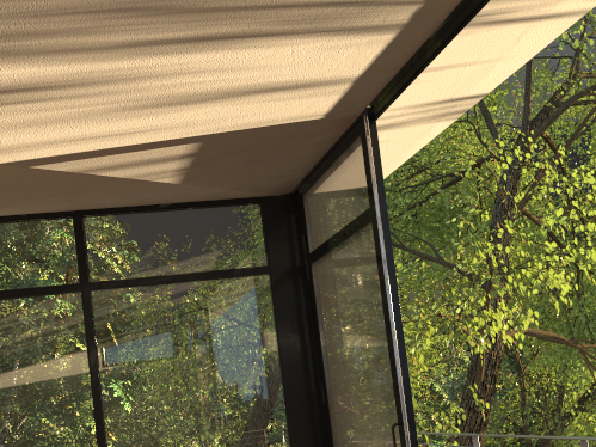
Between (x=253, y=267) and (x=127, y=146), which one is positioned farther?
(x=253, y=267)

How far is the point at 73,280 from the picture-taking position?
6610mm

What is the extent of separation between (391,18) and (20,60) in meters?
1.27

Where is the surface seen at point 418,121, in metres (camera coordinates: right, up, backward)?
(0.66, 0.56, -5.78)

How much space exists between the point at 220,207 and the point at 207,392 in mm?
1182

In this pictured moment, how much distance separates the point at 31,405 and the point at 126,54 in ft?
11.8

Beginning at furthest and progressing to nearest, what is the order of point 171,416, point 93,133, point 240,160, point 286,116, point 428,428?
point 428,428, point 171,416, point 240,160, point 286,116, point 93,133

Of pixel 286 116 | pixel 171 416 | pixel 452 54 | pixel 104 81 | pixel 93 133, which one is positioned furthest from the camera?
pixel 171 416

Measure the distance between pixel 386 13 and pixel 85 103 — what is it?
3.58ft

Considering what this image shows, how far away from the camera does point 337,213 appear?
5.82 meters

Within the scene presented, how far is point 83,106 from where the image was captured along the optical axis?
382cm

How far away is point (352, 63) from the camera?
4.20m

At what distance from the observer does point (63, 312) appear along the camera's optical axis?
656 cm

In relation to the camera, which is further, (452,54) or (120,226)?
(120,226)

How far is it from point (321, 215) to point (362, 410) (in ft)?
3.95

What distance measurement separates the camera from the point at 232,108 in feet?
14.4

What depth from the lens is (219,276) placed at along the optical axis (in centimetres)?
677

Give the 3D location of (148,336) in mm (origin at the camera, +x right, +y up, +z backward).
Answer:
(-919, -703, -6630)

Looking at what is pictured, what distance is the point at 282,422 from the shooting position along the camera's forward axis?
668 centimetres

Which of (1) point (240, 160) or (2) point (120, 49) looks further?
(1) point (240, 160)

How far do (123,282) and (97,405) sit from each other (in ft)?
2.52

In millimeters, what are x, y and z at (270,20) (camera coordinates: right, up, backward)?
(-82, 640, -3424)

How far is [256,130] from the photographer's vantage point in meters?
4.91
